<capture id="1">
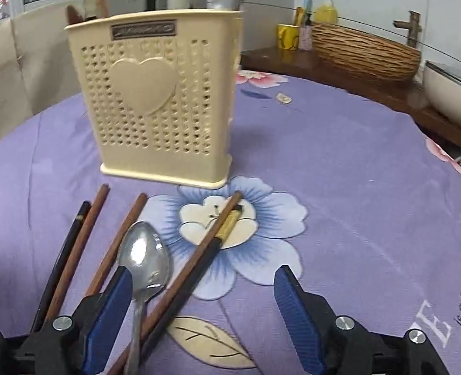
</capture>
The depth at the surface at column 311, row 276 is 177 millimeters.
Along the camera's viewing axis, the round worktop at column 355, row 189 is 258 millimeters out.
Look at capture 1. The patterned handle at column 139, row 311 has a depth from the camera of 147 millimeters.
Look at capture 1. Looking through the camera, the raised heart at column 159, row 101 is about 201 millimeters away.
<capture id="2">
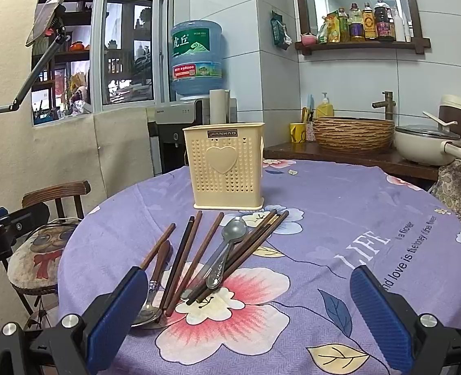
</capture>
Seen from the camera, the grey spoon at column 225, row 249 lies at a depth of 327 millimeters.
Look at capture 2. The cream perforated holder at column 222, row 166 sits 447 millimeters from the camera.
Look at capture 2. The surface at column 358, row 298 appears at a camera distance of 95 millimeters.
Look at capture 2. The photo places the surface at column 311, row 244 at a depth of 323 millimeters.
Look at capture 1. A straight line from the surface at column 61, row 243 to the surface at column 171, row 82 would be 155 millimeters long.
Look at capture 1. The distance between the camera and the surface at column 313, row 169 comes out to 283 millimeters.
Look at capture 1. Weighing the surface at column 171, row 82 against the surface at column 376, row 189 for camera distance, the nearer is the surface at column 171, row 82.
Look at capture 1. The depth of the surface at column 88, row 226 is 197 millimeters.
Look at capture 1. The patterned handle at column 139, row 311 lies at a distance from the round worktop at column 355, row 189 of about 229 millimeters.
